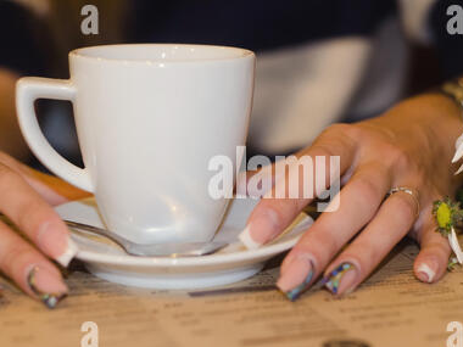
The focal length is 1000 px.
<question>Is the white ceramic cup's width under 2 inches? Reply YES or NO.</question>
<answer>NO.</answer>
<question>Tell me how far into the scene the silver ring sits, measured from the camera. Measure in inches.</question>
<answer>22.7 inches.</answer>
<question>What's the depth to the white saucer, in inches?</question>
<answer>19.0 inches.</answer>
